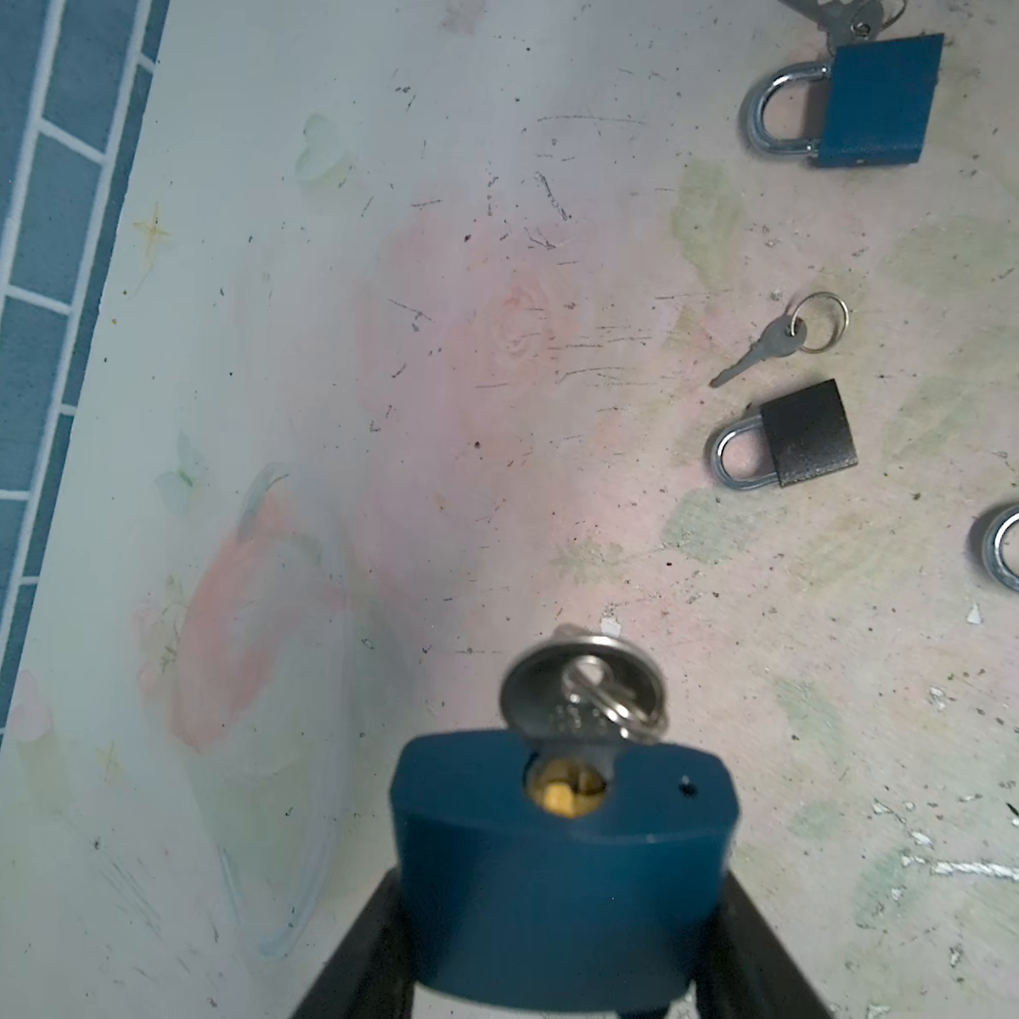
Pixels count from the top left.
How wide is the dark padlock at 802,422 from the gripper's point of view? 31 mm
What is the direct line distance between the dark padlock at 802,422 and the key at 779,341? 35 mm
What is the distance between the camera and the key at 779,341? 230 mm
